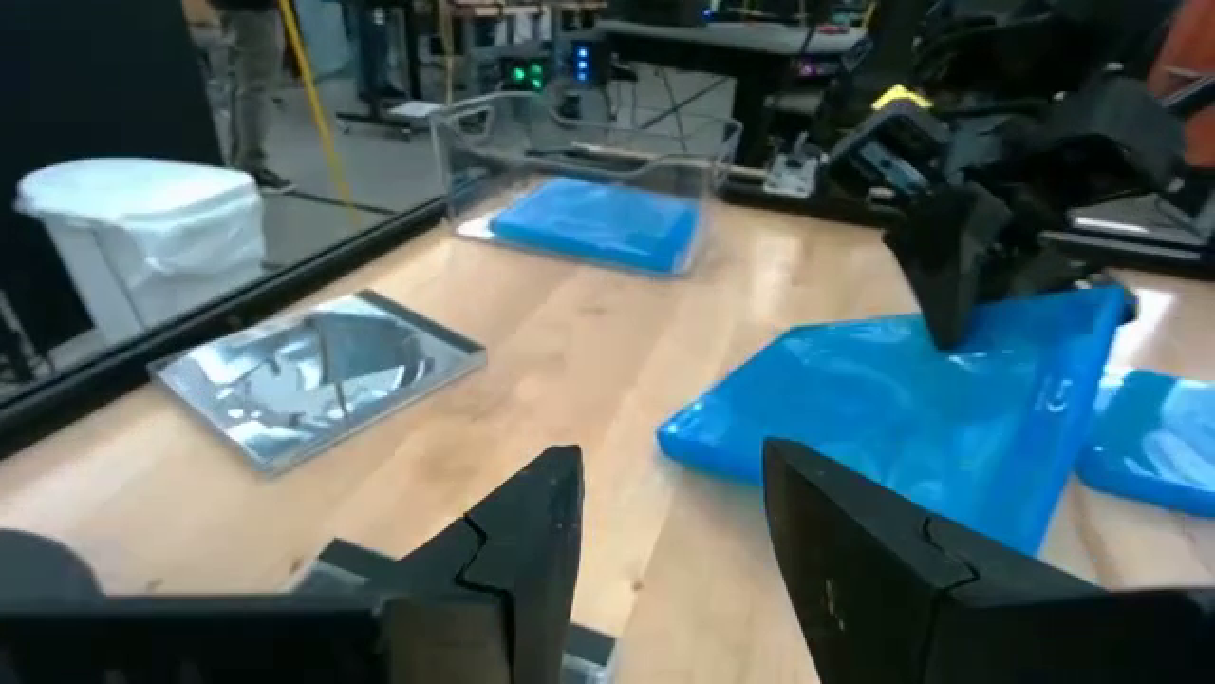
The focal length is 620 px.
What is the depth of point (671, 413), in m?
0.349
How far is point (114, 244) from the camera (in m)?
1.218
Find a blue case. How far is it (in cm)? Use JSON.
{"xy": [621, 227], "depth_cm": 55.5}
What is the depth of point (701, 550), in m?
0.259
